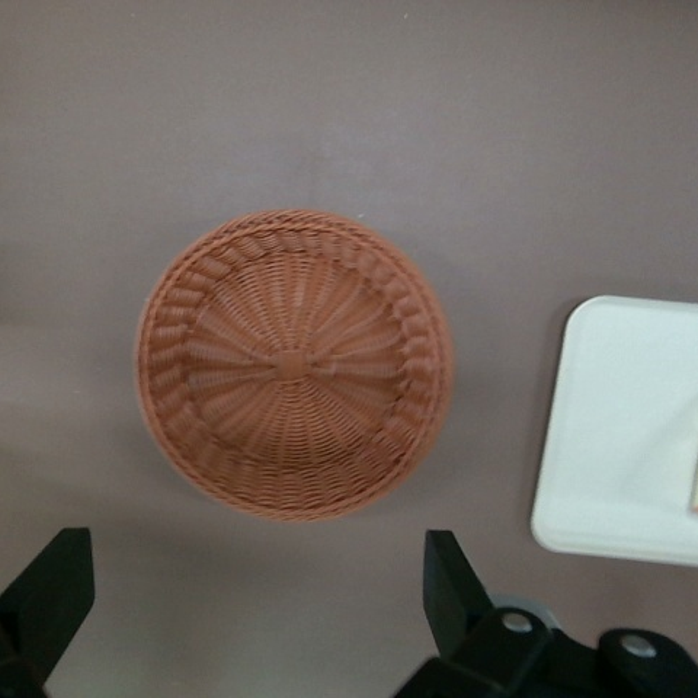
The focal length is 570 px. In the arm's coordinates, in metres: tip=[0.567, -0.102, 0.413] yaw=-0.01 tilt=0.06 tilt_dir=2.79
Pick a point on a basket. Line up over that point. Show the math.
Basket: at (294, 364)
Going straight down, the gripper lands at: (315, 351)
Gap right in the image: about -0.021 m
Gap up in the image: about -0.012 m
Image right, in the arm's axes = (cos(yaw), sin(yaw)) = (cos(-0.01), sin(-0.01)) = (1.000, -0.010)
Image up, in the arm's axes = (-sin(yaw), cos(yaw)) = (0.010, 1.000)
Move = gap right * image right + gap up * image up = -0.021 * (1.000, -0.010) + (-0.012) * (0.010, 1.000) = (-0.021, -0.012) m
New position = tip + move = (0.567, -0.102) + (-0.021, -0.012) = (0.546, -0.114) m
Distance to move = sqrt((-0.021)^2 + (-0.012)^2) = 0.024 m
Lined up already (within 0.02 m)? 0.024 >= 0.02, so no
